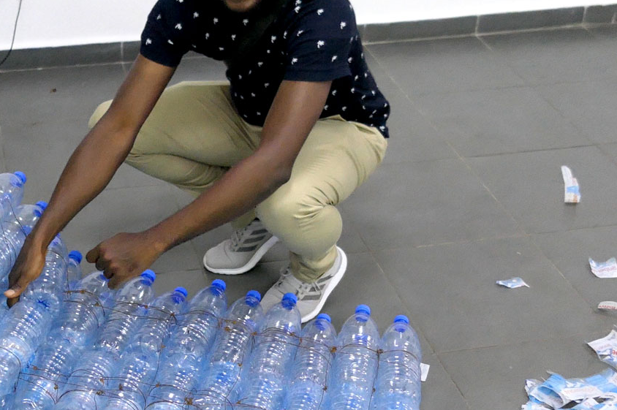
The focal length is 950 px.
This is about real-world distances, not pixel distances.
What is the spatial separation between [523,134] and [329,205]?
4.46 feet

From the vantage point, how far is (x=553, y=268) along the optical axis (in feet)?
9.43

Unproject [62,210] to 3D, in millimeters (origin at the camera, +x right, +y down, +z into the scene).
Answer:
(-564, 13, 2142)

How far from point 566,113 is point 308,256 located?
1635mm

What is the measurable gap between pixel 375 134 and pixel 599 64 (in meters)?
1.96

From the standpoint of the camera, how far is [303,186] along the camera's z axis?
2.39 m

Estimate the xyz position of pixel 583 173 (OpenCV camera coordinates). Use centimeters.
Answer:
(94, -11, 338)

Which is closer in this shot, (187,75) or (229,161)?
(229,161)

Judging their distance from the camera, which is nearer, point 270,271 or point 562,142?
point 270,271

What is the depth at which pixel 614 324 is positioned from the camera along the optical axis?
2.66 m

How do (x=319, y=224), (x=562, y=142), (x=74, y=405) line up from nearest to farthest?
(x=74, y=405) < (x=319, y=224) < (x=562, y=142)

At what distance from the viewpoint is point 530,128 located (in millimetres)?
3661

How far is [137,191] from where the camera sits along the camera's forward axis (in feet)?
10.3

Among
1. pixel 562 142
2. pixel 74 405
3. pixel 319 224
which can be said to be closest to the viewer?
pixel 74 405

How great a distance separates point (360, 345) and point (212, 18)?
88cm

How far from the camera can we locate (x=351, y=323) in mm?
2457

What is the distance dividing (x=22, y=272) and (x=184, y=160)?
0.70 meters

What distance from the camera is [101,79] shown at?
386 cm

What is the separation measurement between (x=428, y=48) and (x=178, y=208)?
5.45 ft

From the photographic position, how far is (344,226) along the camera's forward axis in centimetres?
303

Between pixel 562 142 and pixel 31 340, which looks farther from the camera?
pixel 562 142

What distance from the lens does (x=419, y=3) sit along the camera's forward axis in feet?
14.0

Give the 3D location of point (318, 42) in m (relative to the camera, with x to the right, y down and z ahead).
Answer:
(0.02, -0.36, 2.15)
